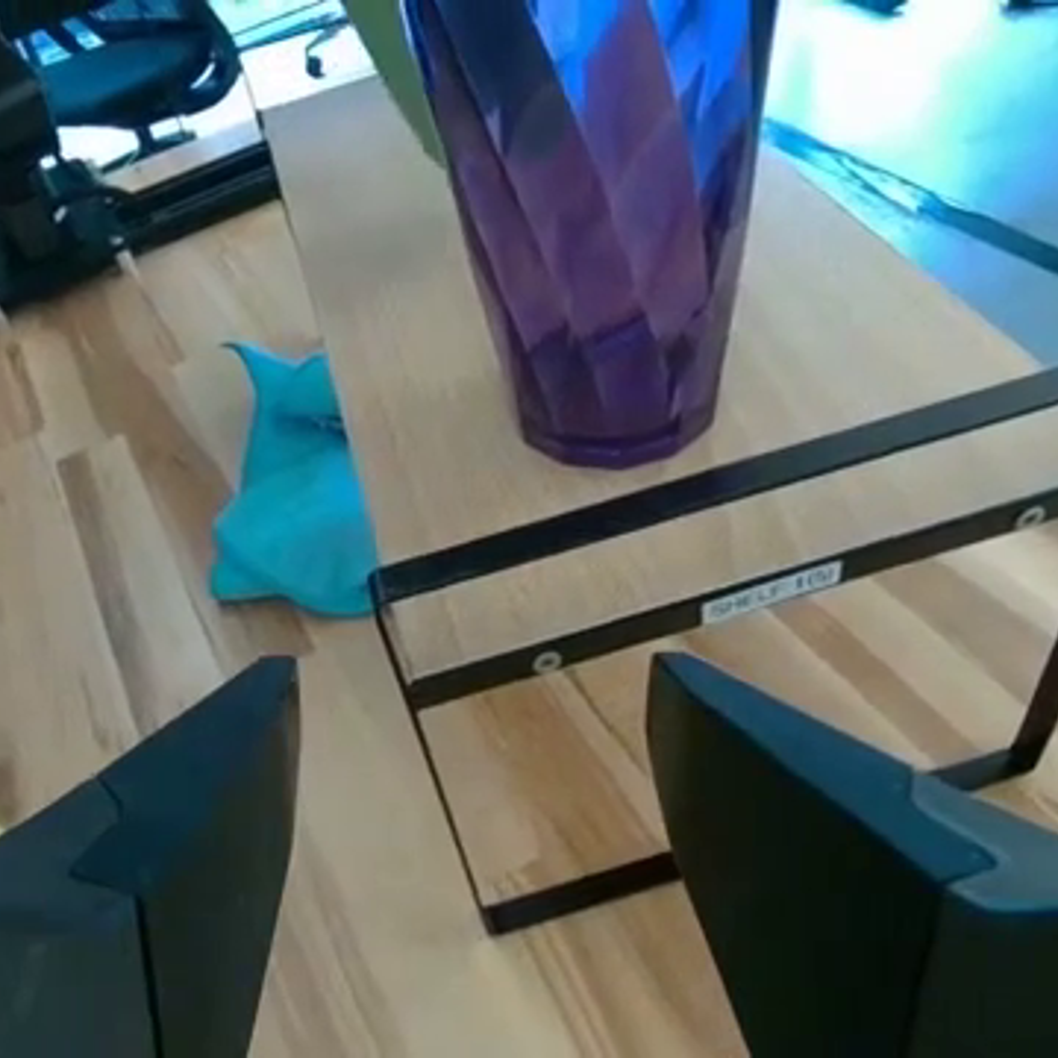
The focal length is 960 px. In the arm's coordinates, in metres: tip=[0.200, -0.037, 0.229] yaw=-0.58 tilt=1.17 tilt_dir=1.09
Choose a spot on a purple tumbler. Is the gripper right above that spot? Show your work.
Purple tumbler: at (595, 92)
Spot straight below the gripper: below the image
Offset right in the image ≈ 0.033 m
Offset up in the image ≈ 0.139 m
Image right, in the arm's axes = (cos(yaw), sin(yaw)) = (cos(-0.58), sin(-0.58)) = (0.836, -0.548)
Image up, in the arm's axes = (-sin(yaw), cos(yaw)) = (0.548, 0.836)
Move = offset right × image right + offset up × image up = 0.033 × (0.836, -0.548) + 0.139 × (0.548, 0.836) = (0.104, 0.098) m
New position = tip + move = (0.200, -0.037) + (0.104, 0.098) = (0.304, 0.061) m
Length of the move = √(0.104² + 0.098²) = 0.143 m
Lined up (within 0.02 m)? 0.143 ≥ 0.02, so no
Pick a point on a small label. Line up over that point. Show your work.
Small label: at (803, 583)
Spot straight below the gripper: below the image
Offset right in the image ≈ 0.072 m
Offset up in the image ≈ 0.101 m
Image right, in the arm's axes = (cos(yaw), sin(yaw)) = (cos(-0.58), sin(-0.58)) = (0.836, -0.548)
Image up, in the arm's axes = (-sin(yaw), cos(yaw)) = (0.548, 0.836)
Move = offset right × image right + offset up × image up = 0.072 × (0.836, -0.548) + 0.101 × (0.548, 0.836) = (0.116, 0.045) m
New position = tip + move = (0.200, -0.037) + (0.116, 0.045) = (0.316, 0.008) m
Length of the move = √(0.116² + 0.045²) = 0.124 m
Lined up already (within 0.02 m)? 0.124 ≥ 0.02, so no
